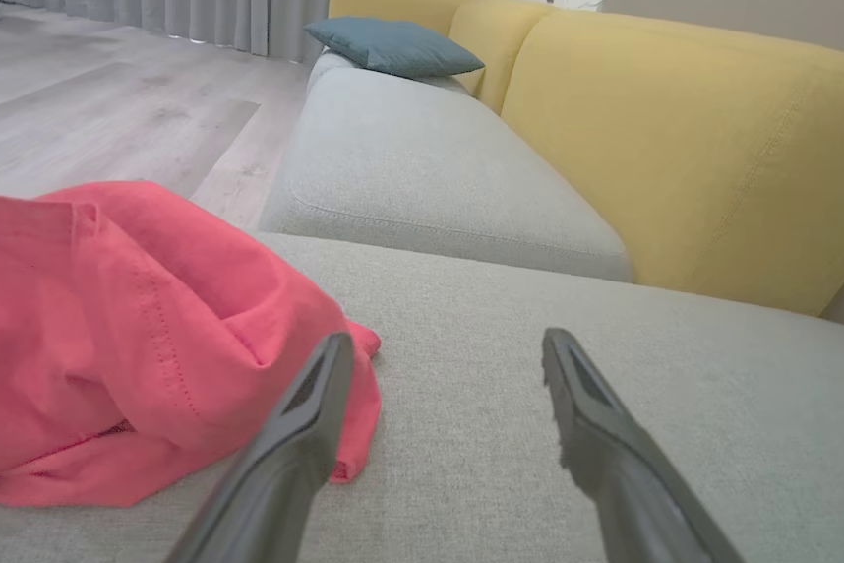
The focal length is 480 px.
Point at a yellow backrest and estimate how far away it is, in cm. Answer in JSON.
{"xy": [735, 141], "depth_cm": 65.3}
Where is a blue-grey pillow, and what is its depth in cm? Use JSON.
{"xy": [402, 49], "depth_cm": 158.6}
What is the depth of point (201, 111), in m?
1.921
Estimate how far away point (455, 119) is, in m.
1.142
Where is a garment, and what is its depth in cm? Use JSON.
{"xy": [66, 335], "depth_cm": 18.0}
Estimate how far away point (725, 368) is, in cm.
41.6
